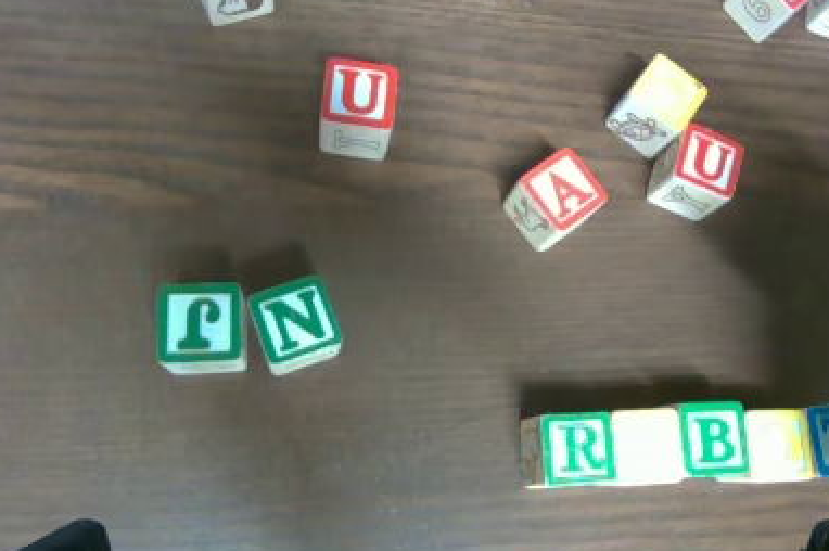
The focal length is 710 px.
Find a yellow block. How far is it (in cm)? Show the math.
Location: (669, 92)
Edge pixels: (644, 74), (695, 111)
Span in pixels = √((695 − 644)² + (111 − 74)²) = 63 px
True span ≈ 2.9 cm
Depth = focal length × true span ÷ span in pixels = 710 × 2.9 ÷ 63 = 32.7 cm
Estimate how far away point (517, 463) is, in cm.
30.5
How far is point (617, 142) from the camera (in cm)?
34.8
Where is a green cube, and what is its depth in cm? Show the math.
Location: (200, 324)
Edge pixels: (199, 285), (203, 372)
Span in pixels = √((203 − 199)² + (372 − 285)²) = 87 px
True span ≈ 3.3 cm
Depth = focal length × true span ÷ span in pixels = 710 × 3.3 ÷ 87 = 26.9 cm
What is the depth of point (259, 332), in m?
0.265
